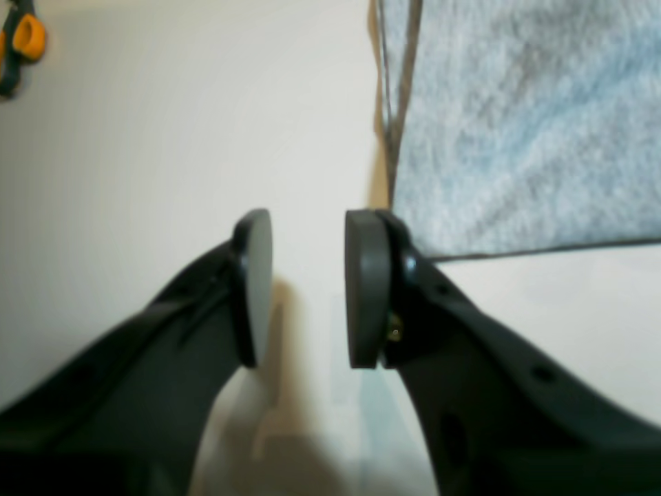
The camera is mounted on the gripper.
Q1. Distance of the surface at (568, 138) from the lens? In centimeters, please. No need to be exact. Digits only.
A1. 14

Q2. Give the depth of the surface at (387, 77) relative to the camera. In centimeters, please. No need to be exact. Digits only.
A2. 18

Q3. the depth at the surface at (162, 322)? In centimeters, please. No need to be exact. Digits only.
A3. 7

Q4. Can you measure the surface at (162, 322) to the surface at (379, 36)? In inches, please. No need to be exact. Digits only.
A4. 7

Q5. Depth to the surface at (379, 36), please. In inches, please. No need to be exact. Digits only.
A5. 7

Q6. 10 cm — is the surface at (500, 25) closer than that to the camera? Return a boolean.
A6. false

